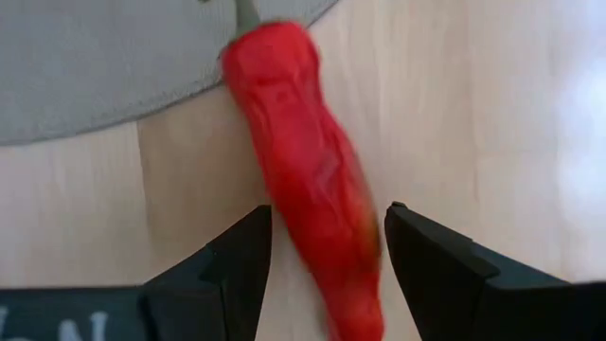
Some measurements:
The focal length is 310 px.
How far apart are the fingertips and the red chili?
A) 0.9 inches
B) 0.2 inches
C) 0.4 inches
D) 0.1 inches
A
